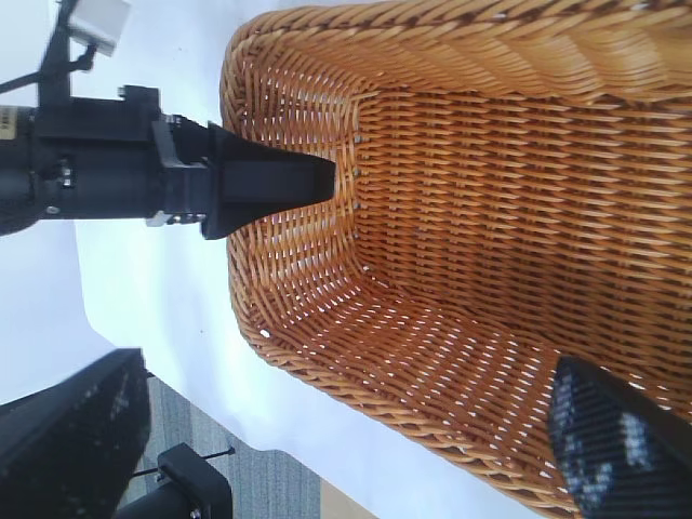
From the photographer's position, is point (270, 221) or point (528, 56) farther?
point (270, 221)

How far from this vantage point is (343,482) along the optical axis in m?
0.434

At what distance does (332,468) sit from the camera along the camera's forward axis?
438 millimetres

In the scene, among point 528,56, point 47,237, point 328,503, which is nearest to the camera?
point 528,56

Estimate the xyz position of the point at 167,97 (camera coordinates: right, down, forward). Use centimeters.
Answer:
(-16.3, -13.5, 47.4)

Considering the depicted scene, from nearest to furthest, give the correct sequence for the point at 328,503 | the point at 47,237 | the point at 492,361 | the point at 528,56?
the point at 528,56 < the point at 492,361 < the point at 328,503 < the point at 47,237

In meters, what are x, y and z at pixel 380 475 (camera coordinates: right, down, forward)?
(0.018, 0.161, 0.401)

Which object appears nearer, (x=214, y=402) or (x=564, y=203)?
(x=564, y=203)

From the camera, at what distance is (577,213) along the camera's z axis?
25.6cm

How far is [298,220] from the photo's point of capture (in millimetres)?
329

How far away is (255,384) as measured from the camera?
484 millimetres

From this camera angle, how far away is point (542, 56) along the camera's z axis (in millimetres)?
202

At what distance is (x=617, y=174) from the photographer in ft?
0.788

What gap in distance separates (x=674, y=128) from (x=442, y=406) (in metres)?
0.155

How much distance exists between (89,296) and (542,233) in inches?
23.86

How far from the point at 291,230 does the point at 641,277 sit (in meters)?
0.187

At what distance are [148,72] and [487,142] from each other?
13.46 inches

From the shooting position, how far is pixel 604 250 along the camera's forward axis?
25.2 cm

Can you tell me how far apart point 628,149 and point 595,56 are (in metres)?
0.059

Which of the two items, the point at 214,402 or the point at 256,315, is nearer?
the point at 256,315

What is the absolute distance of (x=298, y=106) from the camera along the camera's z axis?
30.7cm

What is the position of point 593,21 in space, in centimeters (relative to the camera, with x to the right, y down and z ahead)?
(7.1, -7.0, 16.6)

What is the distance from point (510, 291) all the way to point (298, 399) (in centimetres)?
22.6
